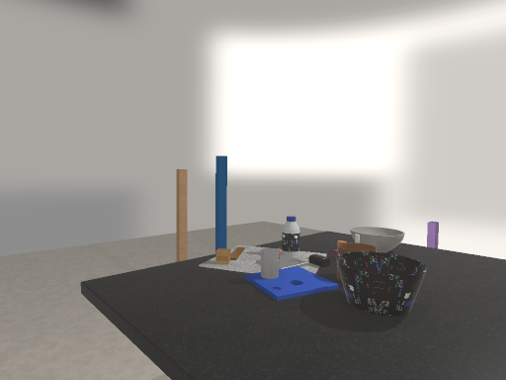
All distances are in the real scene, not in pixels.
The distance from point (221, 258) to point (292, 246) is 22.7 cm.
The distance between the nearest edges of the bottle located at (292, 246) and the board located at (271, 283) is 13.2 cm.
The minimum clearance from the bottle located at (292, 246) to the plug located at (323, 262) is 6.2 cm.
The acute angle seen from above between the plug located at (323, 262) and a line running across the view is 55 degrees.
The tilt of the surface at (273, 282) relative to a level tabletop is 4 degrees.
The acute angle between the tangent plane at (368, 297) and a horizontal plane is 73 degrees.
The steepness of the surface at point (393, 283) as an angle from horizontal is 74 degrees.
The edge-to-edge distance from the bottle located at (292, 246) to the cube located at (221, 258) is 17.5 cm.
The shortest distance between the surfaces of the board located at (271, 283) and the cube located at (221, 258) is 12.4 cm.
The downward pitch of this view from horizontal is 3 degrees.
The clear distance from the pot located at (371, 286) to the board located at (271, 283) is 3.3 cm.
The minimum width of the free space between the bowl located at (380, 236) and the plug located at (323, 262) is 18.6 cm.
